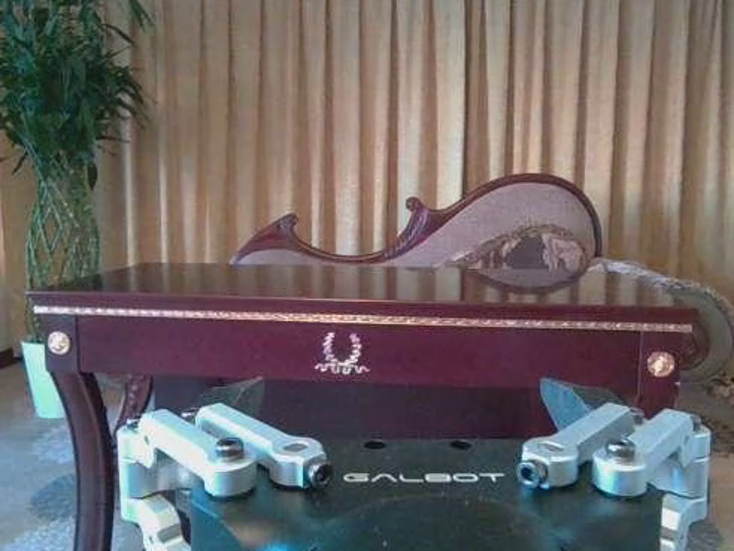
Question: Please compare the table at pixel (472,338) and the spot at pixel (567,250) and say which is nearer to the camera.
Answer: The table at pixel (472,338)

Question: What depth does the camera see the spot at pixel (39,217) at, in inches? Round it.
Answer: 101 inches

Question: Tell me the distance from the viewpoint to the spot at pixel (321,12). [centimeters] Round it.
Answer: 304 centimeters

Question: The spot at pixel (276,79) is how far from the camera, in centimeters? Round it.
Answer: 310 centimeters

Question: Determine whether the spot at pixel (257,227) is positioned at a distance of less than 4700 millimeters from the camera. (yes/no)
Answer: Yes

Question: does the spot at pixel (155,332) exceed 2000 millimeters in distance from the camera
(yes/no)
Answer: No

